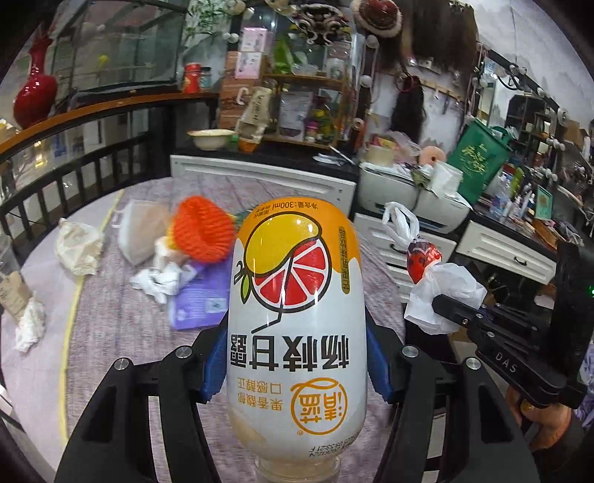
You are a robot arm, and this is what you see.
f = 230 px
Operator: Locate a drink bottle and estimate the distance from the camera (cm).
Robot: column 295, row 297, 7.8 cm
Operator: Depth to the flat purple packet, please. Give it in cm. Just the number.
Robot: 24.9
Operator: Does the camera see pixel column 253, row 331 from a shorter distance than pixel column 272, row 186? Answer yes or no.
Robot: yes
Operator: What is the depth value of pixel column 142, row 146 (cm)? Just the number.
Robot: 115.9
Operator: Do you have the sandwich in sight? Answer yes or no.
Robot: no
